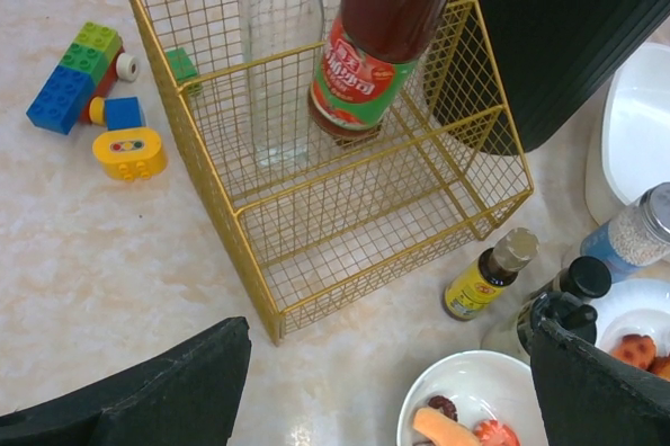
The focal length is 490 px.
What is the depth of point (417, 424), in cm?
42.7
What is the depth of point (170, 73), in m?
0.313
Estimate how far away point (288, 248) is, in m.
0.501
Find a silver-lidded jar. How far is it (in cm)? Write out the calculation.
Pixel: (660, 222)
Opposite edges: (625, 208), (663, 257)
Apparent span = sqrt((663 - 625)**2 + (257 - 208)**2) = 62 px
Actual span ~ 5.6 cm
Distance from the camera = focal length * actual span / apparent span = 490 * 5.6 / 62 = 44.3 cm
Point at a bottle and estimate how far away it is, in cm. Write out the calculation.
Pixel: (488, 276)
Opposite edges: (477, 259), (503, 287)
Apparent span = sqrt((503 - 477)**2 + (287 - 259)**2) = 38 px
Actual span ~ 3.3 cm
Distance from the camera = focal length * actual span / apparent span = 490 * 3.3 / 38 = 42.6 cm
